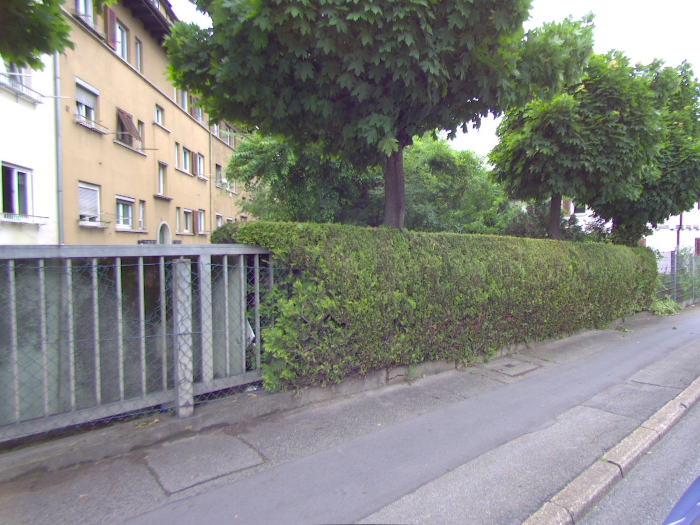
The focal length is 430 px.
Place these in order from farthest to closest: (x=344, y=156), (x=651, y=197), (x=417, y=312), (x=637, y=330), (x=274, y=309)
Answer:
(x=651, y=197), (x=637, y=330), (x=344, y=156), (x=417, y=312), (x=274, y=309)

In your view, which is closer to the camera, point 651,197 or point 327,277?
point 327,277

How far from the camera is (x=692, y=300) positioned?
13.3m

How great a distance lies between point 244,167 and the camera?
11531 millimetres

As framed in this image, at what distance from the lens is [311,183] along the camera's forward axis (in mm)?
12568

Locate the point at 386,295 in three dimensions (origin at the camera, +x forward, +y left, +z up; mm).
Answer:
(4223, -357, -313)

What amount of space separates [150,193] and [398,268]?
53.4 ft

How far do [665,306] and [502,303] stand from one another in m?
8.23

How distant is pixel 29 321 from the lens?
2.76m

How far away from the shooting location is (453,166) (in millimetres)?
12632

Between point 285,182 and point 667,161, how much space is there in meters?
9.66

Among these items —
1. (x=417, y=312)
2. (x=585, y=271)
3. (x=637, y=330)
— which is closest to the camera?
(x=417, y=312)

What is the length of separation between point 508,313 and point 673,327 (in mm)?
5047

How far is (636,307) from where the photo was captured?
31.6 feet

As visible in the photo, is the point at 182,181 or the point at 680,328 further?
the point at 182,181

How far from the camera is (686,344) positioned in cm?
701

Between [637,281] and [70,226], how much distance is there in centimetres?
1478

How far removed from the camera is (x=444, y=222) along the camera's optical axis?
12065 mm

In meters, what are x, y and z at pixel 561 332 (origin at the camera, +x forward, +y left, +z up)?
(7.13, -3.54, -1.13)

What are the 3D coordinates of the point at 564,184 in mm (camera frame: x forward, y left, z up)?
(6963, -3503, 1224)

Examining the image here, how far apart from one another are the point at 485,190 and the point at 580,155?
622cm

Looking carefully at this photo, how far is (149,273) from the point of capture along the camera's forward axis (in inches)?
126

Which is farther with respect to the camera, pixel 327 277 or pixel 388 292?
pixel 388 292
